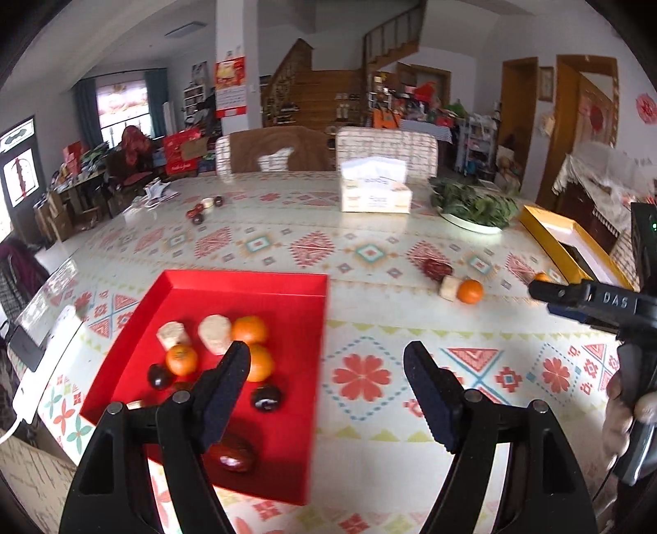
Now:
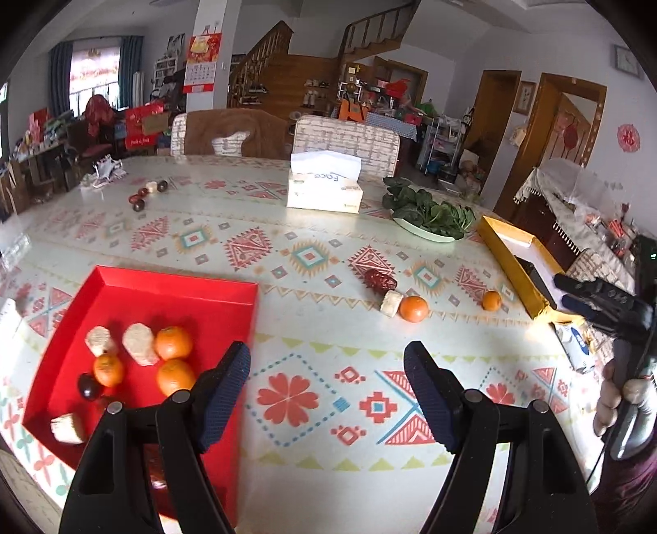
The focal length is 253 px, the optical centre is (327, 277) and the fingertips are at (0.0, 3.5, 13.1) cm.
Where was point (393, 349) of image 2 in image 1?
[455, 329]
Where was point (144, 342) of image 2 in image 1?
[221, 331]
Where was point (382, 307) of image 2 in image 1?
[442, 292]
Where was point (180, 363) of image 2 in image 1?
[259, 348]
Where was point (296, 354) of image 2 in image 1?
[367, 337]
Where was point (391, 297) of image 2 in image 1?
[449, 283]
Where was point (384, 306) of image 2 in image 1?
[444, 291]
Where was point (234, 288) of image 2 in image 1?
[305, 282]
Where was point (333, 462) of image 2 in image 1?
[407, 434]
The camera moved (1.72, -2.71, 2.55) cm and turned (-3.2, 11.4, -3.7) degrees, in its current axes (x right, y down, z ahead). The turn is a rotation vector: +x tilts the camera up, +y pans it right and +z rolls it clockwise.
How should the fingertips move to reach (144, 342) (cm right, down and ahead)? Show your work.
Match in image 1: (221, 331)
Lens distortion: too large to triangulate
Depth ≈ 18.0 cm
Right of the camera ≈ -16.7 cm
Down from the camera ≈ 6.0 cm
From the fingertips = (right, down, depth) - fingertips = (-16.7, 6.0, 18.0) - (0.0, 3.5, 13.1) = (-16.7, 2.5, 4.9) cm
Between the fingers? no
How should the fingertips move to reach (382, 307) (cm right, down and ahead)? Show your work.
Match in image 1: (442, 292)
Lens distortion: small
Corrected for the turn = (442, 292) rotated by (3.2, -11.4, 3.7) degrees = (385, 283)
Parallax in y = 283 - 307 = -24 px
Pixels from centre = 283 - 277 = 6 px
Depth = (focal length · move down - pixels from centre · move ahead) / parallax = (253 · (-2.71) - 6 · 2.55) / (-24) = (-685.63 - 15.3) / (-24) = -700.93 / (-24) = 29.2 cm
Right of the camera ≈ 6.5 cm
Down from the camera ≈ 3.5 cm
From the fingertips = (right, down, depth) - fingertips = (6.5, 3.5, 29.2) - (0.0, 3.5, 13.1) = (6.5, 0.0, 16.1) cm
Between the fingers? no
